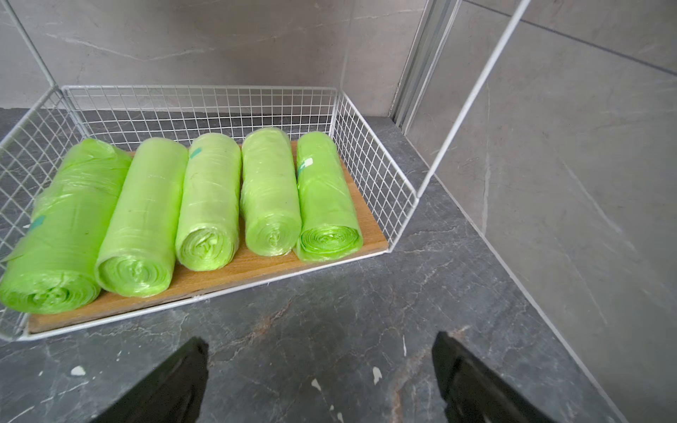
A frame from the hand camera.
fingertip-to-wooden board at (250, 268) distance - 13.5 cm
the light green plastic roll at (135, 263) offset left or right of the jaws - Left: 13.1 cm
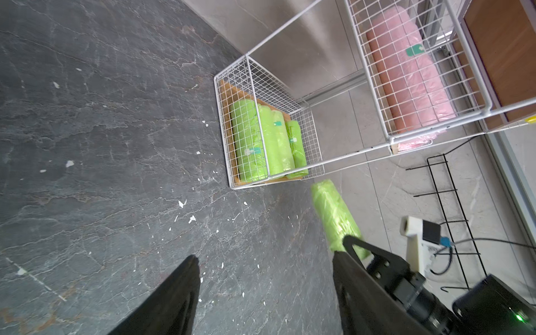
fingertip-to-small teal sticker at (414, 50) distance - 24.8 cm
the outermost pink roll at (414, 88) offset left or right of the jaws - Right: 15.3 cm
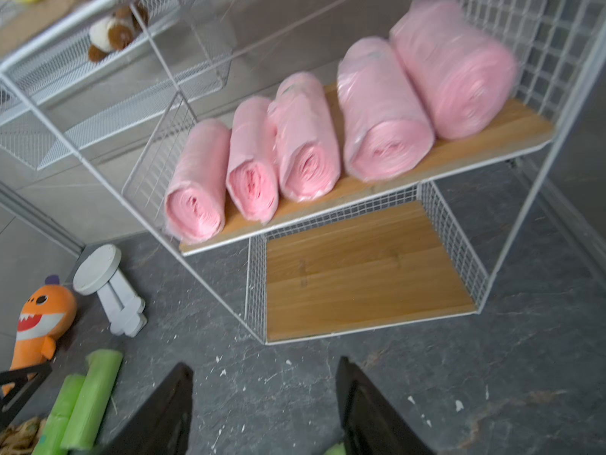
fingertip-to-end pink roll at (197, 190) distance - 15.6 cm
the wooden board at (364, 272) offset left or right of the jaws - Right: 14.9 cm
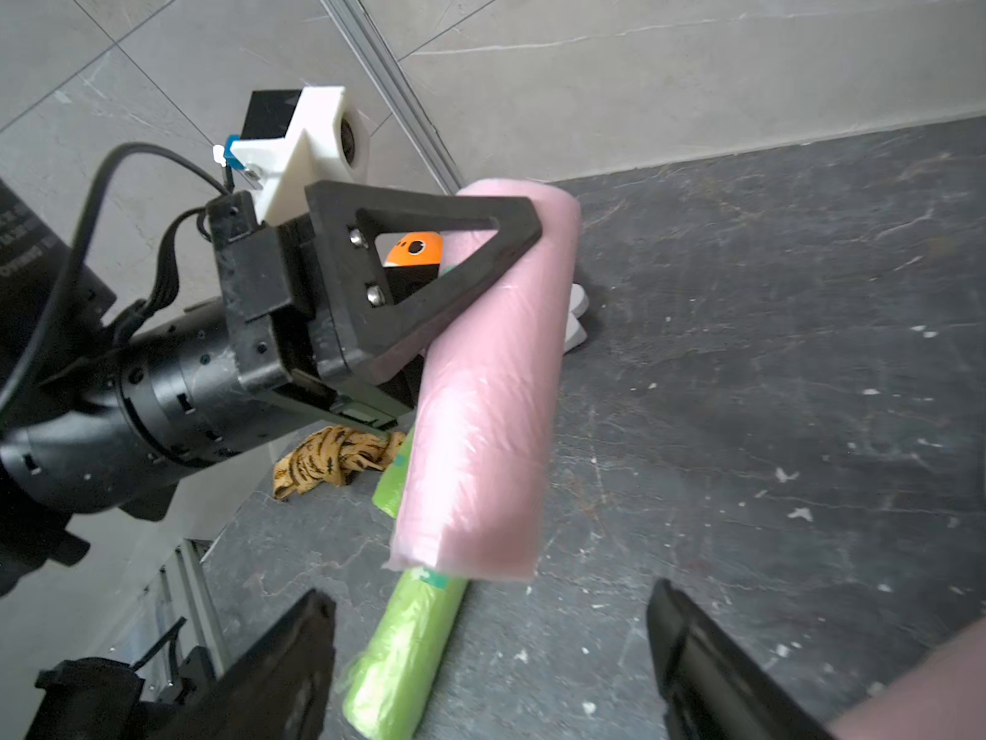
fingertip-to-green roll at (392, 674) distance - 25.3 cm
the outermost pink roll at (470, 514) offset left or right of the jaws - Left: 1.0 cm
